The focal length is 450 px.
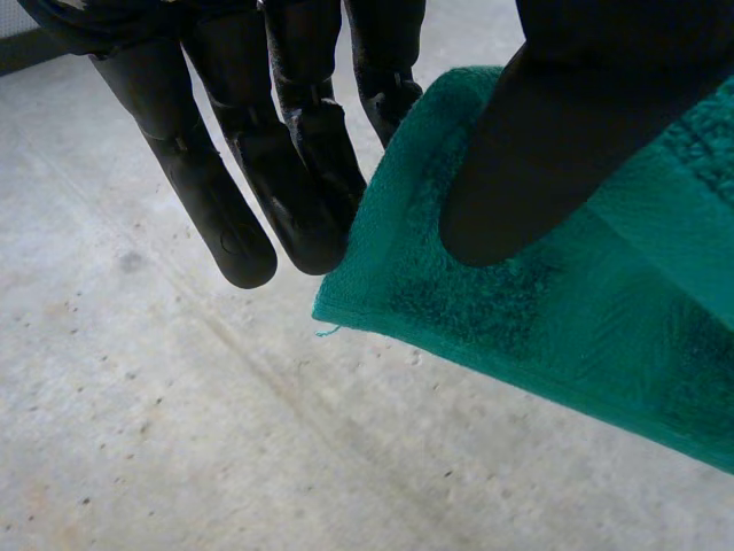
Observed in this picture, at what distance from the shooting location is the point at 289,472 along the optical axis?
0.603 m

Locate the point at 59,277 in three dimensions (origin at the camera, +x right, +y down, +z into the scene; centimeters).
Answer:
(-53.1, -0.4, 76.6)

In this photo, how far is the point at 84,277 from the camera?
769 mm

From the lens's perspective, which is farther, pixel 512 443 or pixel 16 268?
pixel 16 268

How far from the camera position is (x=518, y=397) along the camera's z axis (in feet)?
2.232

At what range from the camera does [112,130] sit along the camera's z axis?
39.46 inches

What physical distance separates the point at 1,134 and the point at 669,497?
1.403 meters

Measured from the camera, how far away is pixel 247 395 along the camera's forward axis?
2.177ft

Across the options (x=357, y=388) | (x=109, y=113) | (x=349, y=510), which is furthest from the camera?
(x=109, y=113)

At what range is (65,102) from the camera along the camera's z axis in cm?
105.1

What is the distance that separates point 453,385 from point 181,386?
16.06 inches

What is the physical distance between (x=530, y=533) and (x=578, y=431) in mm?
165

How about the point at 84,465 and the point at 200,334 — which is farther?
the point at 200,334

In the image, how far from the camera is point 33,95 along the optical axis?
1.059 metres

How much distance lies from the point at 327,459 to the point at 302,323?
0.726 feet

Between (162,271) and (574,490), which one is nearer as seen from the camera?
(574,490)

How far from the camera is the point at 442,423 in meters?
0.653

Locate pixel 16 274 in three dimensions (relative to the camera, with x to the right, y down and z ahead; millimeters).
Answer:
(-603, -8, 765)

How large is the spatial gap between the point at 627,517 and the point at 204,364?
2.067 feet

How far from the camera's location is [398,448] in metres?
0.630

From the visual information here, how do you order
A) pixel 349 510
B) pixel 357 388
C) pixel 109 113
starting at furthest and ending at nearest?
1. pixel 109 113
2. pixel 357 388
3. pixel 349 510

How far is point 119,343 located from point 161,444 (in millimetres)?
185

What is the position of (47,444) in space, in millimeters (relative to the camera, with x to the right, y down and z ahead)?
(-437, 225, 608)
